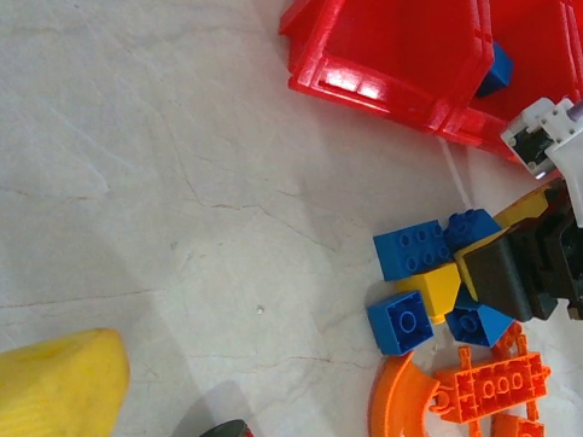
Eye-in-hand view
Input: Direction in the image for moving the orange lego @ <404, 390> to the blue brick @ <477, 324>? Answer up or down.
Output: Up.
Input: Is the blue block @ <398, 318> too wide to go between the gripper's fingers at their full opening of 0.68 inches?
Output: Yes.
Input: For reaching the orange lego @ <404, 390>, does the blue block @ <398, 318> go up or down in the picture?
Output: Down.
Input: right or left: to end up in the horizontal centre of the frame, which way does the blue block @ <398, 318> move?
Output: Left.
Input: right or left: to end up in the horizontal centre of the frame, which way does the blue brick @ <477, 324> move?
Output: Left.
